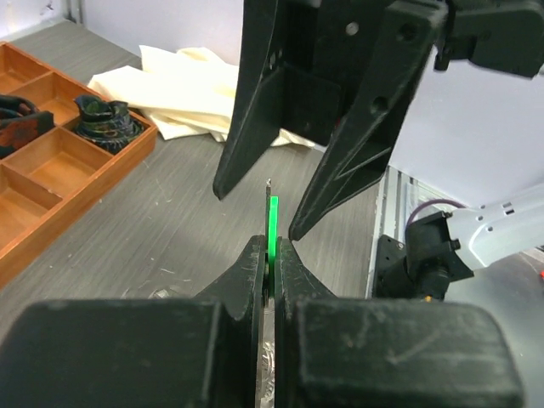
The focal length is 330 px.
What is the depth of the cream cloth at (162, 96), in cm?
56.9
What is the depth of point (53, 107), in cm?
49.8
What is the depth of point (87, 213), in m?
0.421
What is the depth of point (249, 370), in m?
0.062
